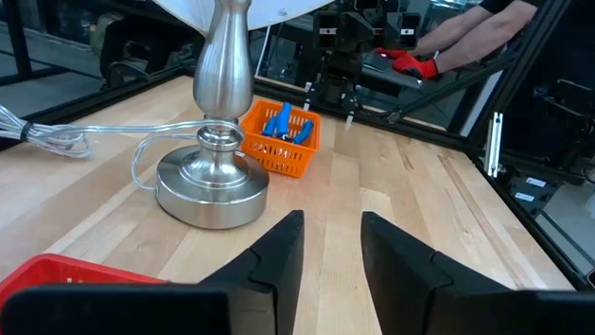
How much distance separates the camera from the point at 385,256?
0.262 feet

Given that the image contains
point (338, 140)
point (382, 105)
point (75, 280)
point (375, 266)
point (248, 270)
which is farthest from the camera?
point (382, 105)

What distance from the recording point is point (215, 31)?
0.28 meters

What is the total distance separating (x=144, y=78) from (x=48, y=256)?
0.51m

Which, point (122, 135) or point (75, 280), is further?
point (122, 135)

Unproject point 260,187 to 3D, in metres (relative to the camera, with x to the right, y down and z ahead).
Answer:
(-0.042, 0.023, 0.350)

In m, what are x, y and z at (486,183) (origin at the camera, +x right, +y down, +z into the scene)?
(0.389, 0.032, 0.617)

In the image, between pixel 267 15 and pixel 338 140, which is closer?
pixel 267 15

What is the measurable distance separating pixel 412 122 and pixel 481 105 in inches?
6.23

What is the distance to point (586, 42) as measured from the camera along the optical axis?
0.71 meters

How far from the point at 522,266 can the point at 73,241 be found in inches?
20.54

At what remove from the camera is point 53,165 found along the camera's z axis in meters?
0.35

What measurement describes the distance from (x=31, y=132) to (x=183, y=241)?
223 mm

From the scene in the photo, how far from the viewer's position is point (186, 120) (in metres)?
0.54

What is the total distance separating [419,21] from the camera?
0.52 metres

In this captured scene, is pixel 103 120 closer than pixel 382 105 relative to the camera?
Yes

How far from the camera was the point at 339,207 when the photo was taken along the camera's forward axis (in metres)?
0.42

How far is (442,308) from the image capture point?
5.4 centimetres

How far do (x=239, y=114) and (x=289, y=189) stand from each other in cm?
14.8

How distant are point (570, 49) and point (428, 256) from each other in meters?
0.93

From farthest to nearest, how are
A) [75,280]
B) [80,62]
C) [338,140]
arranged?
[80,62]
[338,140]
[75,280]

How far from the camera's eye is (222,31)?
0.903 ft

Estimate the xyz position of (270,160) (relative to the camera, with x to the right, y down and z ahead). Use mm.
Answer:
(-39, -10, 441)
